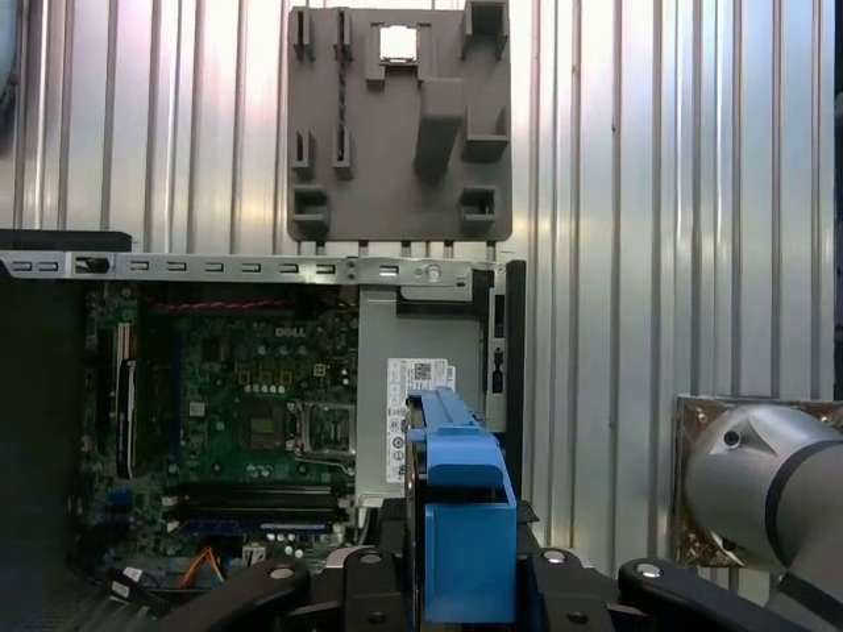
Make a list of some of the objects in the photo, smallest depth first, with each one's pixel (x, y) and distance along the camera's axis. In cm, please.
1. green motherboard: [224, 420]; 46.1 cm
2. gray plastic tray: [398, 121]; 48.4 cm

